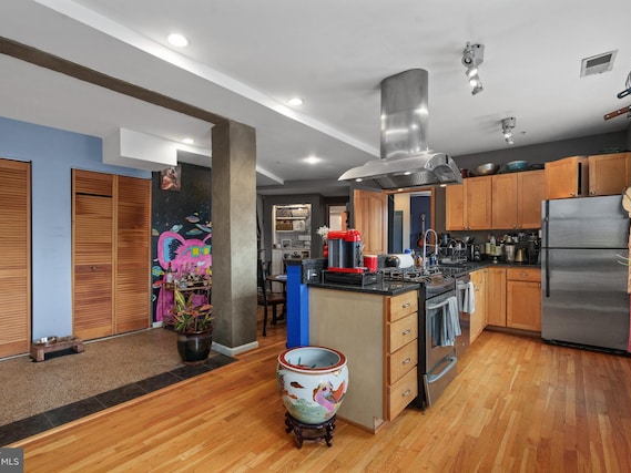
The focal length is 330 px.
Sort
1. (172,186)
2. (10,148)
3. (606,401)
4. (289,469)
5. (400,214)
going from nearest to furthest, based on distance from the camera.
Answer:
1. (289,469)
2. (606,401)
3. (10,148)
4. (172,186)
5. (400,214)

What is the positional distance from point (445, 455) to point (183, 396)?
1.89 metres

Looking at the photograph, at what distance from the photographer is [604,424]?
7.36 feet

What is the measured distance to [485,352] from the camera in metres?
3.61

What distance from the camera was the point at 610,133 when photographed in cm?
421

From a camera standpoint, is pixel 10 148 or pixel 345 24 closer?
pixel 345 24

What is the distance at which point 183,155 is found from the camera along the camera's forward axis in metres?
4.57

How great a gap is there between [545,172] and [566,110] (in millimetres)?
970

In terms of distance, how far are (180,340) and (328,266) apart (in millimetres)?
1682

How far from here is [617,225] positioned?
3529mm

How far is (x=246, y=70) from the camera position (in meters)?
2.53

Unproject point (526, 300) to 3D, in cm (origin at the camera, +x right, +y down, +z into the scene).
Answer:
(260, 80, 417)

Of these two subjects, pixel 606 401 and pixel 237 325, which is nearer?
pixel 606 401

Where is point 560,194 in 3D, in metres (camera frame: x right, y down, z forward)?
(2.85, -0.49, 3.95)

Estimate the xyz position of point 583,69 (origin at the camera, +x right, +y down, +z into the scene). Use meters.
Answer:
(2.06, -1.29, 2.62)

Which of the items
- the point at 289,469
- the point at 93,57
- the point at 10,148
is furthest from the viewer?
the point at 10,148

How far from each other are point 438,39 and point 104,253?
4.22 meters

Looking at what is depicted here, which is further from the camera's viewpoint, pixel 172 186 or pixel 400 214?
pixel 400 214

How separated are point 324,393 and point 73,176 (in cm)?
383

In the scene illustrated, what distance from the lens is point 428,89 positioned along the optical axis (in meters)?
2.86

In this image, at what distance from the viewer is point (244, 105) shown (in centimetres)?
298

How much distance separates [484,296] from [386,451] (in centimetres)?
292

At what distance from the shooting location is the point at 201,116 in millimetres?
3229
